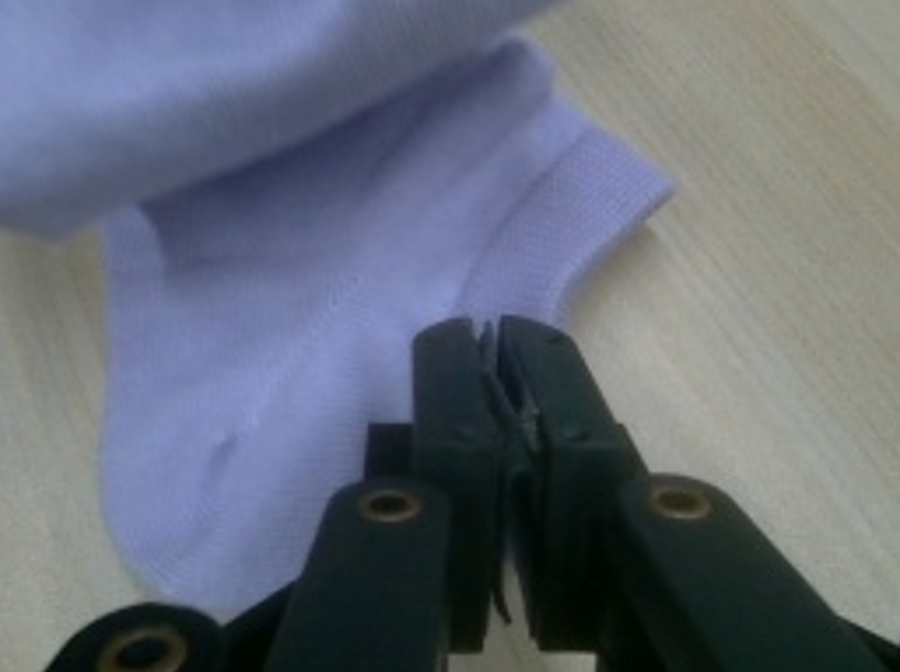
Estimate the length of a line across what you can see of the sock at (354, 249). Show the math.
True size ≈ 9.6 cm
Opposite edges: (103, 494), (544, 64)
Size in the image = √((544 − 103)² + (494 − 64)²) = 616 px
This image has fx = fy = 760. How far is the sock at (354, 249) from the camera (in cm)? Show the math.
Distance = focal length × true size / size in the image = 760 × 9.6 / 616 = 11.8 cm
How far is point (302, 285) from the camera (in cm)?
11.5
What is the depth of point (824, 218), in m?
0.129
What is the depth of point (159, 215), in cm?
11.7
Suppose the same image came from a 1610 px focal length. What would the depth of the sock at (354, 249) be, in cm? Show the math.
Distance = focal length × true size / size in the image = 1610 × 9.6 / 616 = 25.1 cm
